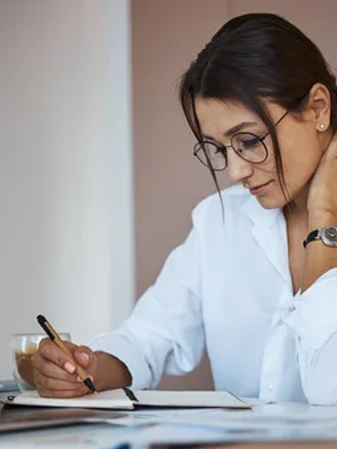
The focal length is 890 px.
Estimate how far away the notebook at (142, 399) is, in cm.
122.7
